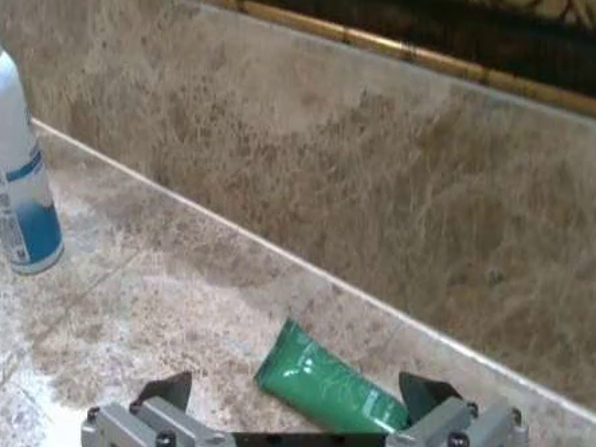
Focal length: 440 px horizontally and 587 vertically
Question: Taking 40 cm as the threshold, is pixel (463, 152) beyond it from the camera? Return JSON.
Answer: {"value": false}

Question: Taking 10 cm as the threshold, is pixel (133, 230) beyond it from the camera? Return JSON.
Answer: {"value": true}

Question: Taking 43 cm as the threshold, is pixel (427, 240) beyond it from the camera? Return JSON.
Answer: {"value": false}

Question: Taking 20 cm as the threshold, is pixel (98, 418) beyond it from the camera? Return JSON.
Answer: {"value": false}

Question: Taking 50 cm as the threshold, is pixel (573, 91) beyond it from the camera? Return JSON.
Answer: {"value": false}

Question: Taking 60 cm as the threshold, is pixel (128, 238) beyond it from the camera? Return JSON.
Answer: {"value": false}

